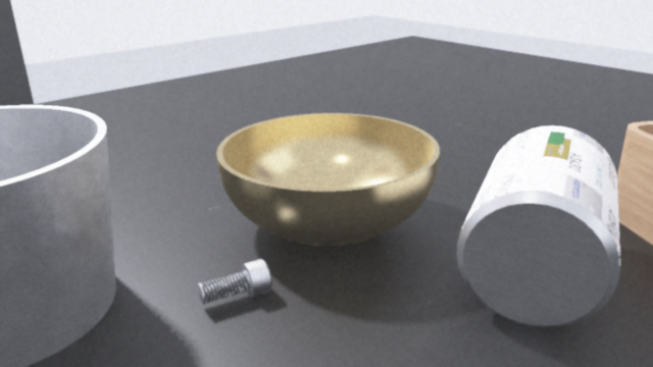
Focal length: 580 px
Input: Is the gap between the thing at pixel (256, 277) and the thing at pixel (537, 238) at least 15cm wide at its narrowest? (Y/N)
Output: N.
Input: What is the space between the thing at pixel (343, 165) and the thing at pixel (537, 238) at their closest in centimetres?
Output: 3
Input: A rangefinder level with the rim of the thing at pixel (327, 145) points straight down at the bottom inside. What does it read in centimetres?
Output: 5
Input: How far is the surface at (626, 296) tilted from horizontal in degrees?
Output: 0
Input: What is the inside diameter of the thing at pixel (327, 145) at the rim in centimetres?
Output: 14
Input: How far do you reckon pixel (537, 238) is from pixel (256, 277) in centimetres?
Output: 14
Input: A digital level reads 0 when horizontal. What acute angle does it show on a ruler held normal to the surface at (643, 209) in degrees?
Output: 0
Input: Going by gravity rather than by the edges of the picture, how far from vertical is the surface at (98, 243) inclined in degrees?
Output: 6
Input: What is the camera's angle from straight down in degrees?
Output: 66
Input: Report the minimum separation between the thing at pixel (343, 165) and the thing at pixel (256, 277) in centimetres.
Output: 2
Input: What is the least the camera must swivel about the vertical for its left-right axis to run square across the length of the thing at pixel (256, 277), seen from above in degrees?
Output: 63
